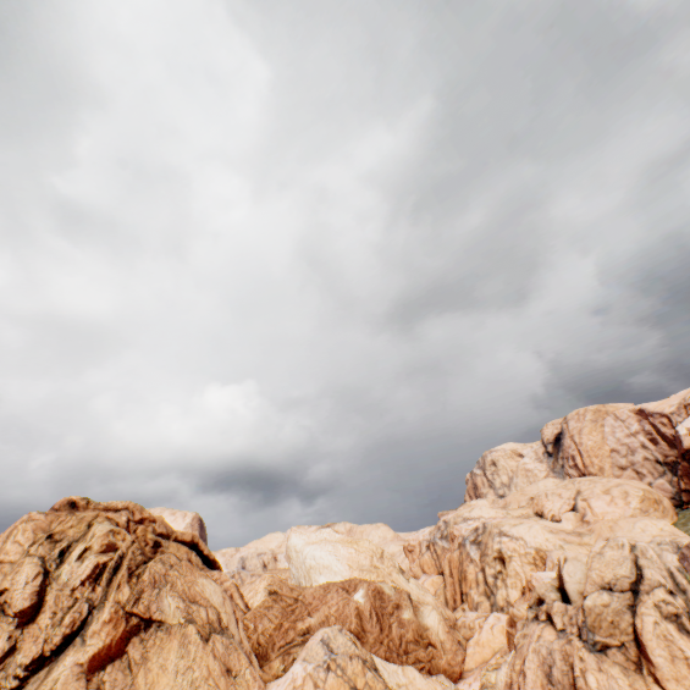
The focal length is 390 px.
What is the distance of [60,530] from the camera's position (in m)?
36.2

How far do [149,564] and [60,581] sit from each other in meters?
7.20

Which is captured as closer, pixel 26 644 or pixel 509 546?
pixel 26 644

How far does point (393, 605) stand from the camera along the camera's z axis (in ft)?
147

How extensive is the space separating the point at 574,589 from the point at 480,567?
1832 inches

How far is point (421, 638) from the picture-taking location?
142 feet

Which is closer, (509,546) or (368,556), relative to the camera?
(368,556)

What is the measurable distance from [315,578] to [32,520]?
3410 cm

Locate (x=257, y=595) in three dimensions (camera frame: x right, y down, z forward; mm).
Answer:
(-14541, 42198, 66748)

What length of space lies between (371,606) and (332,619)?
4469 millimetres

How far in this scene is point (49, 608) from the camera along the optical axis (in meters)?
30.7

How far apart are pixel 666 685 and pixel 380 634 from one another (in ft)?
105

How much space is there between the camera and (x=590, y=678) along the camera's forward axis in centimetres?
1718

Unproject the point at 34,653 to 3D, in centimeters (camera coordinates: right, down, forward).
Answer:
(-2201, 2206, 2895)

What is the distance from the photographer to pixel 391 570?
5482cm

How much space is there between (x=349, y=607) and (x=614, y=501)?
52.1 meters

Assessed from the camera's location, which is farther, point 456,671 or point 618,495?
point 618,495

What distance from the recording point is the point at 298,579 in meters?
57.6

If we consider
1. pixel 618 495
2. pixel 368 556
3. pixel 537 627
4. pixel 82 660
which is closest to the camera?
pixel 537 627

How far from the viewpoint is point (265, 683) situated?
3676 cm

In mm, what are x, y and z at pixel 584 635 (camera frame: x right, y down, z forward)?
(11683, 14121, 18622)

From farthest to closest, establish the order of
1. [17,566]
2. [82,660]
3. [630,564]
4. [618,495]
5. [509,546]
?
[618,495] > [509,546] > [17,566] > [82,660] > [630,564]

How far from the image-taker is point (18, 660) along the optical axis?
94.5 ft
